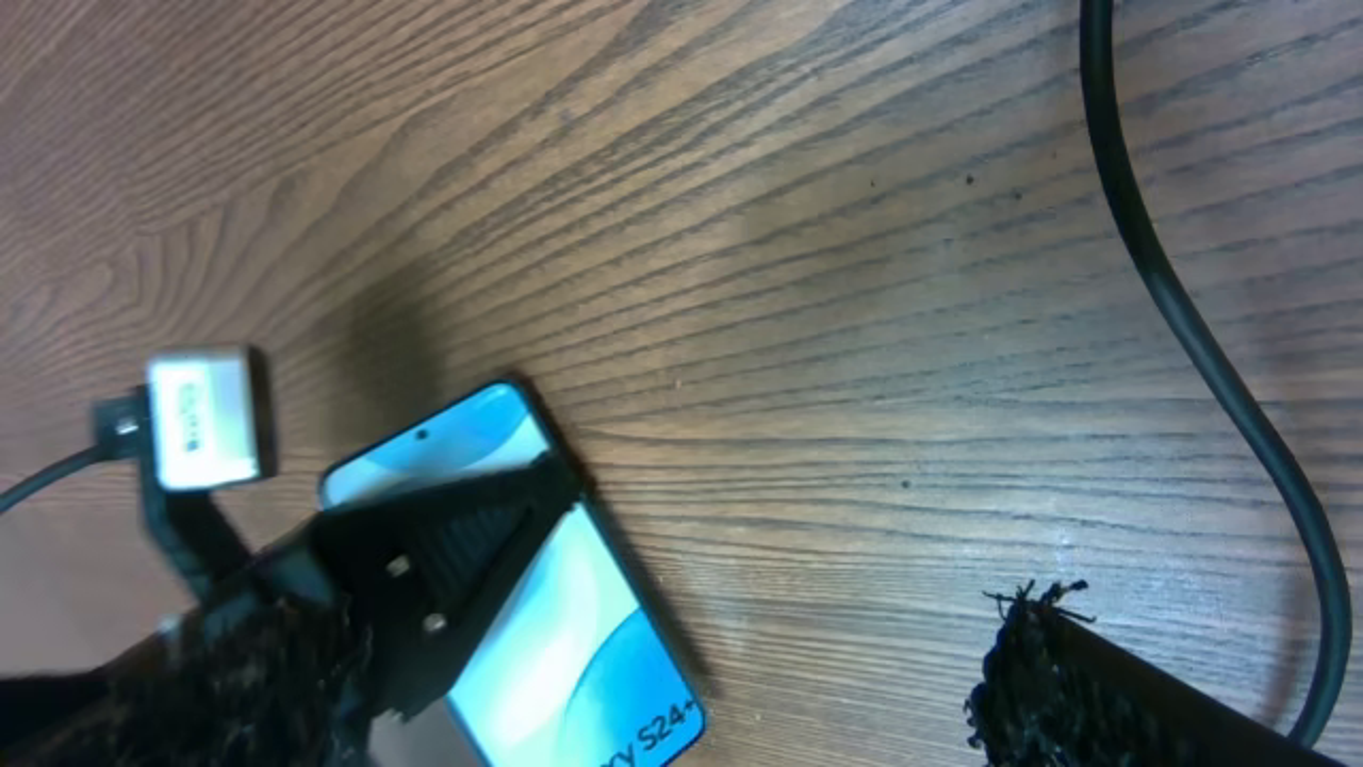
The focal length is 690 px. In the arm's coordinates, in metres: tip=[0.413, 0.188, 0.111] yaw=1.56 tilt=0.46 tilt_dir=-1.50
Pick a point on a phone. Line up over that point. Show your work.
Phone: pixel (569, 695)
Where the gripper would land: (867, 335)
Gap right in the picture: about -0.076 m
Gap up in the picture: about -0.133 m
Picture right, in the arm's axes = (cos(yaw), sin(yaw)) = (cos(1.56), sin(1.56)) = (0.011, 1.000)
Picture up, in the arm's axes = (-sin(yaw), cos(yaw)) = (-1.000, 0.011)
Move = gap right * picture right + gap up * picture up = -0.076 * (0.011, 1.000) + (-0.133) * (-1.000, 0.011) = (0.132, -0.077) m
Goal = tip + move = (0.413, 0.188) + (0.132, -0.077) = (0.545, 0.111) m
Distance to move = sqrt(0.132^2 + (-0.077)^2) = 0.153 m
Lined up before the move (within 0.02 m)? 0.153 >= 0.02, so no
